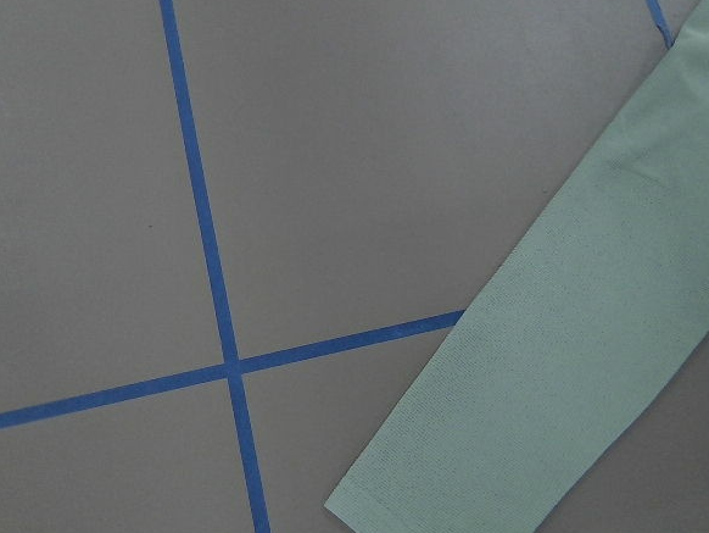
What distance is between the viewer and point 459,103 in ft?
1.476

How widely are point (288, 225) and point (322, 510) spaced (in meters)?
0.200

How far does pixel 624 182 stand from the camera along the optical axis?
1.458 feet

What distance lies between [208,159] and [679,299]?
0.369 metres

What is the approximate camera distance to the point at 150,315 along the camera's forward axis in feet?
1.302

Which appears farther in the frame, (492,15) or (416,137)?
(492,15)

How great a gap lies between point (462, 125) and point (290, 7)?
168 mm

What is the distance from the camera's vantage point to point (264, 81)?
44.1cm

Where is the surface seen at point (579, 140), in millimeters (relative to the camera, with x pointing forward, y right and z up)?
(451, 178, 99)

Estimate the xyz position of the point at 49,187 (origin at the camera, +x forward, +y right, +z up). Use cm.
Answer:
(41.0, -22.2, 5.8)

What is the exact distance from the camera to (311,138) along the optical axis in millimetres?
434

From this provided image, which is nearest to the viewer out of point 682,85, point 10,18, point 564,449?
point 564,449

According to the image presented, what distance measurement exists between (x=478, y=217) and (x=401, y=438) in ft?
0.563

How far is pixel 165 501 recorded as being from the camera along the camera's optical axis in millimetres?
372

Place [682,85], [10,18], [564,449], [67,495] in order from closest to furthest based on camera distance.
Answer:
[67,495]
[564,449]
[10,18]
[682,85]

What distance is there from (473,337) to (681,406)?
0.160 m

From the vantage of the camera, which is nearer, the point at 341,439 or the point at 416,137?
the point at 341,439

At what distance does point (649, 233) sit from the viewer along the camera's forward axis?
437 mm

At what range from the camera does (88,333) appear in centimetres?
39.1

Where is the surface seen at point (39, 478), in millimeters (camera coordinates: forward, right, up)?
(369, -207, -139)

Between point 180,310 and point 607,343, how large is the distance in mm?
309

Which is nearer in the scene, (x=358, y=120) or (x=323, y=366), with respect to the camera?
(x=323, y=366)

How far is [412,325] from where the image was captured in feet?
1.345
